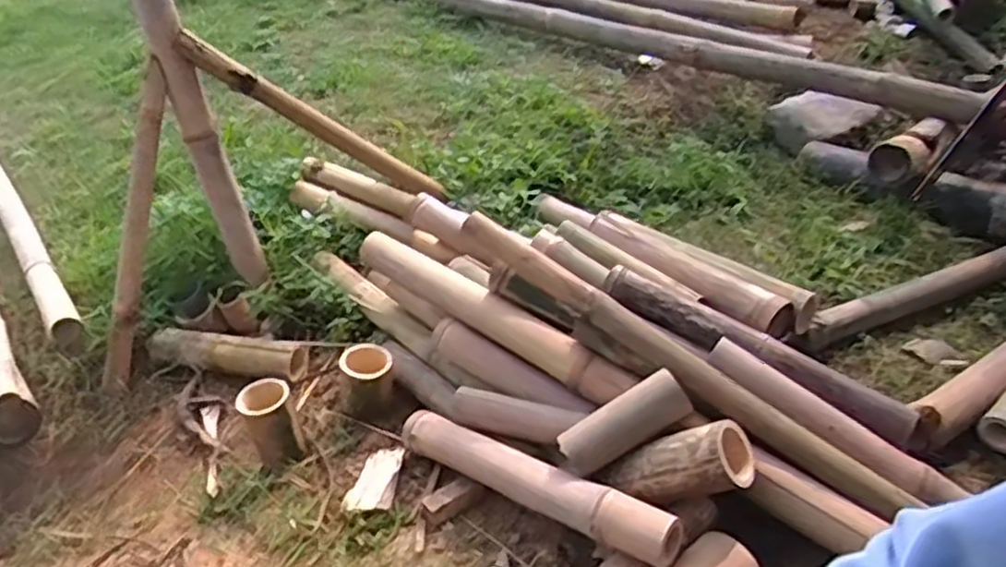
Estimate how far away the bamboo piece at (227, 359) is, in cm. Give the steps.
Endpoints: (146, 346), (308, 363)
Real span ≈ 29.4 cm
Apparent span = √((308 - 146)² + (363 - 346)²) = 163 px
Focal length ≈ 740 px
Depth = focal length · real span / apparent span = 740 · 29.4 / 163 = 133.5 cm
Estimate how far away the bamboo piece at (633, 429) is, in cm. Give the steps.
Endpoints: (560, 466), (682, 387)
Real span ≈ 19.2 cm
Apparent span = √((682 - 560)² + (466 - 387)²) = 145 px
Depth = focal length · real span / apparent span = 740 · 19.2 / 145 = 98.0 cm
